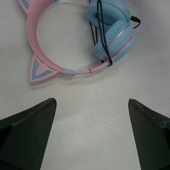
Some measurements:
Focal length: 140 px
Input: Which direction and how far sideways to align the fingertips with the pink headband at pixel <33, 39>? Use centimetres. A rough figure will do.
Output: 11 left
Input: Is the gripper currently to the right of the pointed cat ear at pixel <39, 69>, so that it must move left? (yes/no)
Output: yes
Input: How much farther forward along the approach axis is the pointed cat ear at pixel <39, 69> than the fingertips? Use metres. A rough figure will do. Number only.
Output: 0.10
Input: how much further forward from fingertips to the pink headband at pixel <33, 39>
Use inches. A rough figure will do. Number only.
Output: 6
